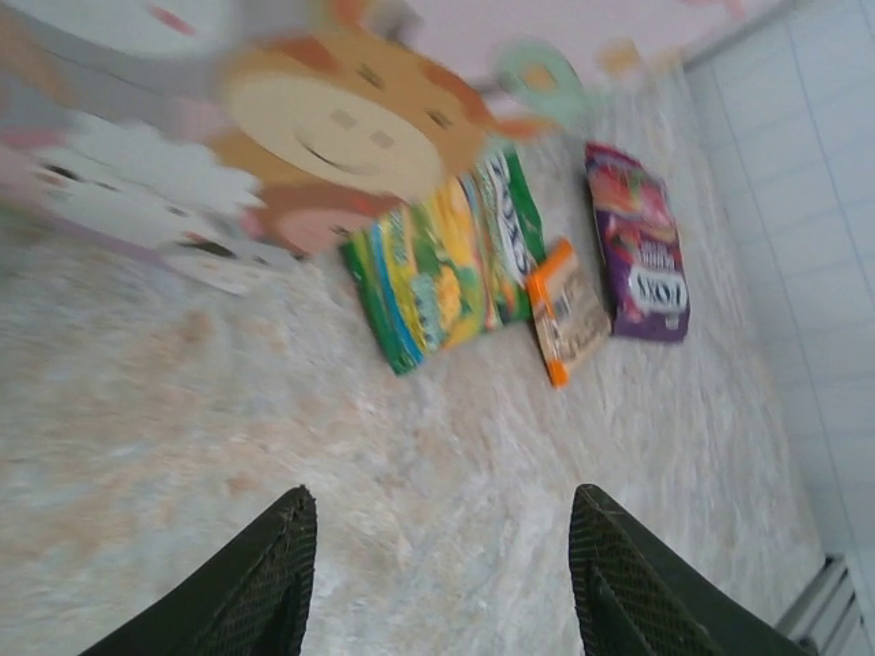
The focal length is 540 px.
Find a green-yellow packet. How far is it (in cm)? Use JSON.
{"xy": [446, 260], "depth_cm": 26.8}
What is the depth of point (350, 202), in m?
0.146
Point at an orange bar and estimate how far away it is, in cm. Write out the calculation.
Location: (568, 310)
Edges: (548, 252), (583, 360)
Span in the image = √((583 − 548)² + (360 − 252)²) = 114 px
Real span ≈ 7.7 cm
Distance from the camera = focal length × real span / span in the image = 540 × 7.7 / 114 = 36.5 cm
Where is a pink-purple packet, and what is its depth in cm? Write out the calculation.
Location: (639, 242)
Edges: (623, 152), (655, 340)
Span in the image = √((655 − 623)² + (340 − 152)²) = 191 px
Real span ≈ 16.4 cm
Distance from the camera = focal length × real span / span in the image = 540 × 16.4 / 191 = 46.4 cm
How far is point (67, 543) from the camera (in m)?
0.166
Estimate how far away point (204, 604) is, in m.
0.058
